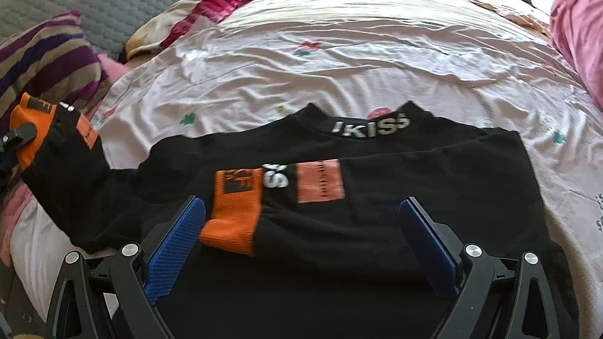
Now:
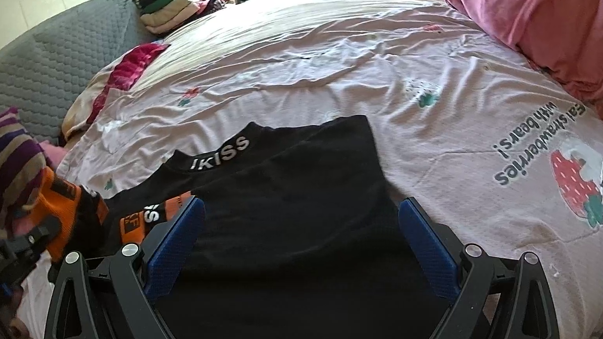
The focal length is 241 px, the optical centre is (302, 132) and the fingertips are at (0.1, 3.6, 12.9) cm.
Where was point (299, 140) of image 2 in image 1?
[469, 138]
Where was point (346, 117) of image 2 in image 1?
[506, 130]
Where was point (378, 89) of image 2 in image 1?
[521, 112]
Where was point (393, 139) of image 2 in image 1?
[538, 165]
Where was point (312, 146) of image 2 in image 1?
[486, 148]
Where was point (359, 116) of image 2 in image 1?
[516, 133]
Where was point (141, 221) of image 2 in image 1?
[257, 182]
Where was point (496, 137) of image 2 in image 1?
[596, 190]
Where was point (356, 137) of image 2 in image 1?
[519, 153]
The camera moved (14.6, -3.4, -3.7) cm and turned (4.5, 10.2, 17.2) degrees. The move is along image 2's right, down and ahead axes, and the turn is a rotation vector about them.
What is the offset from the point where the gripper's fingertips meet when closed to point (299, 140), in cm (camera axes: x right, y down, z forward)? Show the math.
Same point in image 1: (469, 138)
Lens distortion: too large to triangulate
Estimated depth ≈ 29.9 cm
Right of the camera = (x − centre x) × depth ÷ focal length = (299 − 302) × 29.9 ÷ 241 = -0.4 cm
Down from the camera = (y − centre y) × depth ÷ focal length = (140 − 132) × 29.9 ÷ 241 = 1.0 cm
Offset = (right, down, depth) − fingertips = (-0.4, 1.0, 29.9) − (0.1, 3.6, 12.9) = (-0.5, -2.6, 17.0) cm
Is that point where the fingertips would close? no
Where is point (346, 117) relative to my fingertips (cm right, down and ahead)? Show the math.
Same point in image 1: (506, 130)
Lens distortion: too large to triangulate
Estimated depth ≈ 29.0 cm
Right of the camera ≈ 5.5 cm
Down from the camera ≈ -1.8 cm
Offset = (right, down, depth) − fingertips = (5.5, -1.8, 29.0) − (0.1, 3.6, 12.9) = (5.4, -5.4, 16.1) cm
Is that point where the fingertips would close? no
